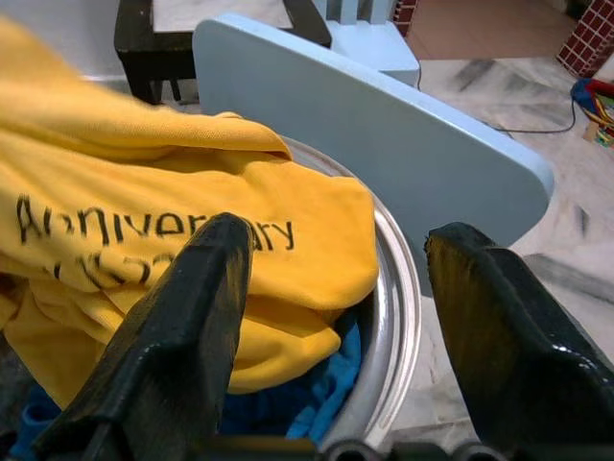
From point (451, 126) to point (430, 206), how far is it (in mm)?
76

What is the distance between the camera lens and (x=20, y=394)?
0.234m

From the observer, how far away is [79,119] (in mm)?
189

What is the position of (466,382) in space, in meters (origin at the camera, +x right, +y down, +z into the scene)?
(0.033, 0.032, 0.080)

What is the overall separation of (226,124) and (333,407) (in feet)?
0.576

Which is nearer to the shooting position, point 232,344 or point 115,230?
point 232,344

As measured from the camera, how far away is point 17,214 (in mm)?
166

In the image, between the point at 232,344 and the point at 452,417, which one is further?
the point at 452,417

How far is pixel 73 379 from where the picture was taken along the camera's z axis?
226mm

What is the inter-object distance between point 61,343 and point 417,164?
28.6 cm

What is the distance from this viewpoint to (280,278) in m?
0.198

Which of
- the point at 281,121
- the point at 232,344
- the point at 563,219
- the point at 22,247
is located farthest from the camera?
the point at 563,219

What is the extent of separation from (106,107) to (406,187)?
247 mm

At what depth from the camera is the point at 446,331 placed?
0.091 meters

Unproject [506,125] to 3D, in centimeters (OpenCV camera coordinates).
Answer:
(68.1, -34.9, 133.2)

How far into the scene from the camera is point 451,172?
0.320 m

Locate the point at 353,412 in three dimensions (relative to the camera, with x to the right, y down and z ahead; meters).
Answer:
(0.026, 0.104, 0.220)

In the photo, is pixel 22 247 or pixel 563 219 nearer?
pixel 22 247

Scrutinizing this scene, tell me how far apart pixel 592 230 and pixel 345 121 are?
3.512ft

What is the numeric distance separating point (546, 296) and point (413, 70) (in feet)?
3.369

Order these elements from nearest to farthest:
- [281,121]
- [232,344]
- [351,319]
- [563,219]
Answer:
[232,344] < [351,319] < [281,121] < [563,219]

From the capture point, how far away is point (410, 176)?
1.127 feet

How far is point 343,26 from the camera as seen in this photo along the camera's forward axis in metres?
1.094
